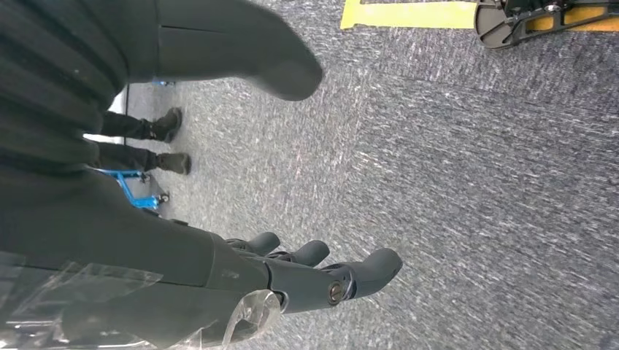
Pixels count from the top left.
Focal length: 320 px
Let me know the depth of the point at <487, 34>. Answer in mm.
496 millimeters

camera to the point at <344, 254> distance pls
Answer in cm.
72.0 centimeters

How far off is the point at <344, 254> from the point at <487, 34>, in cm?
50.5 centimeters

